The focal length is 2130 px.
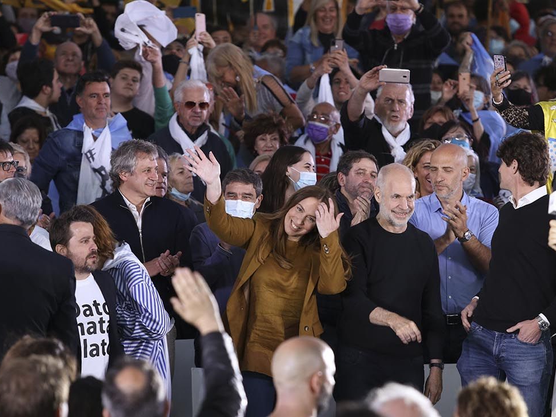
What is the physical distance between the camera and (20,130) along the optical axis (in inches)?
607

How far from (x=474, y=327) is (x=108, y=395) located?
4811 mm

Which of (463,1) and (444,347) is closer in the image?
(444,347)

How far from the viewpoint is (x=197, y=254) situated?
12.7m

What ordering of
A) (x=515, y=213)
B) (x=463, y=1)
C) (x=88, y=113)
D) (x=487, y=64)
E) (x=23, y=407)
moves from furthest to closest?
1. (x=463, y=1)
2. (x=487, y=64)
3. (x=88, y=113)
4. (x=515, y=213)
5. (x=23, y=407)

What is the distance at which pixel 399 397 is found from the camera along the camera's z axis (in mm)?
6453

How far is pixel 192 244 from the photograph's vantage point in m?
12.7

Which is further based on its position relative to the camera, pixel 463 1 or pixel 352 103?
pixel 463 1

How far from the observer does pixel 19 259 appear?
9.61 m

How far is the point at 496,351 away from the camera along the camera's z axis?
1082 cm

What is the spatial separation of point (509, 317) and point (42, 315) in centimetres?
249

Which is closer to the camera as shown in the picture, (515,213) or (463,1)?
(515,213)

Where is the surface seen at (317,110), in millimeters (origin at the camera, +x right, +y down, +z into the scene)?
(289, -719, 15607)

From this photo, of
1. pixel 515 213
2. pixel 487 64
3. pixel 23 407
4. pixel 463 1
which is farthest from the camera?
pixel 463 1

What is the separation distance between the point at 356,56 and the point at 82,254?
32.5 feet

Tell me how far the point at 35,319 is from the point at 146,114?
701 centimetres

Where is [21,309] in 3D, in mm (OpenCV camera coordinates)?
(-1155, 457, 9591)

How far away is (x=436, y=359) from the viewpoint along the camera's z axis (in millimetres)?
11281

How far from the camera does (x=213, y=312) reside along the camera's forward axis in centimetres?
674

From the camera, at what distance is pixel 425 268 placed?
1124 cm

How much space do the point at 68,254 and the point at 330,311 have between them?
6.16ft

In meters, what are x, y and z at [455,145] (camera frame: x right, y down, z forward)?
(1.07, -0.38, 12.78)

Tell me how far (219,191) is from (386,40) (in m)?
6.65
